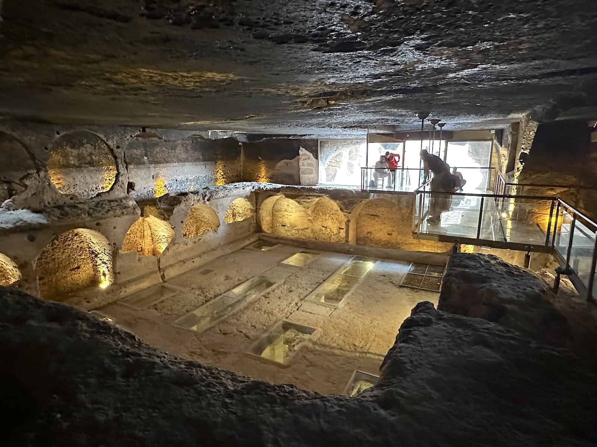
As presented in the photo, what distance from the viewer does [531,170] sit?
326 inches

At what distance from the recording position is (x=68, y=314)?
238 cm

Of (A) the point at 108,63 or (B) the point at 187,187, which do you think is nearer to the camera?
(A) the point at 108,63

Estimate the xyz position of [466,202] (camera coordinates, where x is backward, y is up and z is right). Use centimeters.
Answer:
(-769, 46, 366)

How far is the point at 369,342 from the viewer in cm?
705

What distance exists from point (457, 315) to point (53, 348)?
265 cm

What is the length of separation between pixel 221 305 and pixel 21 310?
6.53 meters

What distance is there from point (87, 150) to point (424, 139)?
1128cm

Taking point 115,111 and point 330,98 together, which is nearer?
point 330,98

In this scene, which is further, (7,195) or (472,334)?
(7,195)

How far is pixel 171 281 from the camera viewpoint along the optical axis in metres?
10.1

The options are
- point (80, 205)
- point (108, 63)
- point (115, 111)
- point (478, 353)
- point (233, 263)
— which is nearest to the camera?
point (478, 353)

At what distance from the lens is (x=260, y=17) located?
173 centimetres

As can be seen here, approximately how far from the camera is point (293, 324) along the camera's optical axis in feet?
25.5

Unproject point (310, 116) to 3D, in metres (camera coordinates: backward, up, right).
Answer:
(-6.88, 2.10, 0.24)

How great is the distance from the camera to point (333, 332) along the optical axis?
24.3 ft

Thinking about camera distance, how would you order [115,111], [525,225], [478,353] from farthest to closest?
1. [525,225]
2. [115,111]
3. [478,353]

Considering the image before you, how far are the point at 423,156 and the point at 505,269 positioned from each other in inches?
197

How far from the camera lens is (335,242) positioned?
13.6m

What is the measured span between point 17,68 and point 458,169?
15.9 metres

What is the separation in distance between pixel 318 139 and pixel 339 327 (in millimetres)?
9384

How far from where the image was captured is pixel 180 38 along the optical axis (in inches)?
80.4

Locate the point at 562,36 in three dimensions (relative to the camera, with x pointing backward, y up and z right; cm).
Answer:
(-208, 110, 156)
